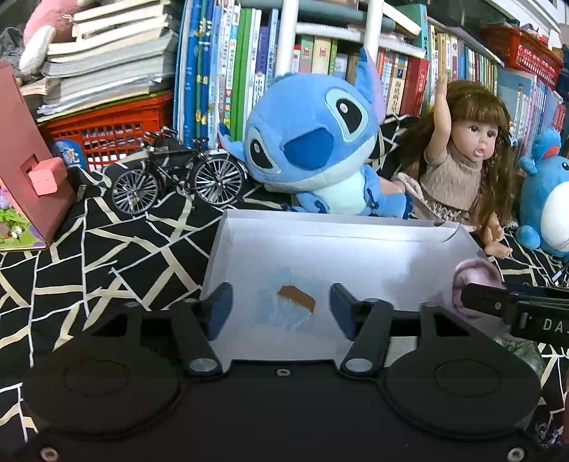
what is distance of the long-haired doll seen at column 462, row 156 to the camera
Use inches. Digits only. 11.2
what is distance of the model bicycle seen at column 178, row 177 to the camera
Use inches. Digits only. 12.5
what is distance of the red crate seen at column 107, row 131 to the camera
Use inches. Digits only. 11.1
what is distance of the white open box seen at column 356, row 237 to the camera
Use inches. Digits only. 11.3
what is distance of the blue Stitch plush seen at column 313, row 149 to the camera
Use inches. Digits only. 9.1
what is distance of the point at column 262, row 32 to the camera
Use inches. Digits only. 11.0
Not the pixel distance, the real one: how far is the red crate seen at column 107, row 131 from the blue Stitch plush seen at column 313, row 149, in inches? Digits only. 10.8
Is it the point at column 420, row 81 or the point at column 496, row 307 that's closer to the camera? point at column 496, row 307
